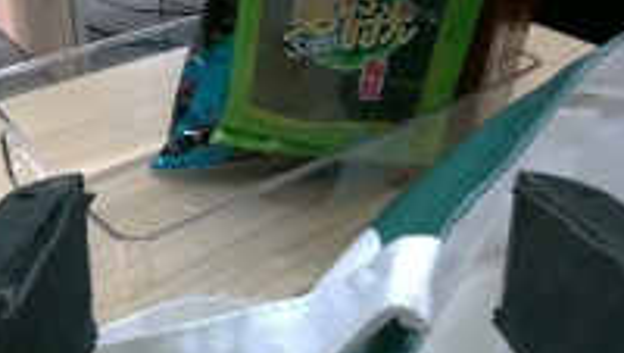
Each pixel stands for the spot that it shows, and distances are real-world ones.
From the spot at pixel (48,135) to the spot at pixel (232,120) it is 14.2 centimetres.
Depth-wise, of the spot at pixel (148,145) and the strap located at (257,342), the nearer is the strap located at (257,342).
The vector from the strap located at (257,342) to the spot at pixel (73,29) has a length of 161.4 centimetres.
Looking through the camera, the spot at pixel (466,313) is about 28.7 centimetres away.
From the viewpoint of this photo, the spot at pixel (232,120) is 33.9 centimetres away.
